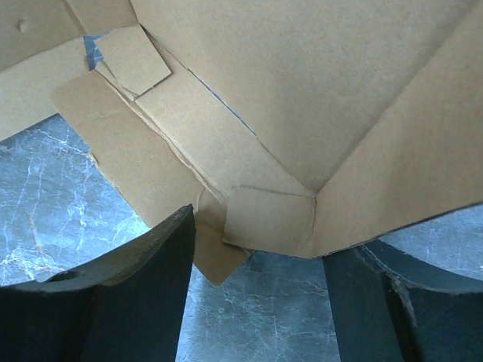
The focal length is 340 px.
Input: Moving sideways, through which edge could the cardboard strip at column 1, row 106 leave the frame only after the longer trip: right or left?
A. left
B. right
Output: B.
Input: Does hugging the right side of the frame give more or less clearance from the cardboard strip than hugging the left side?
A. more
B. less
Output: A.
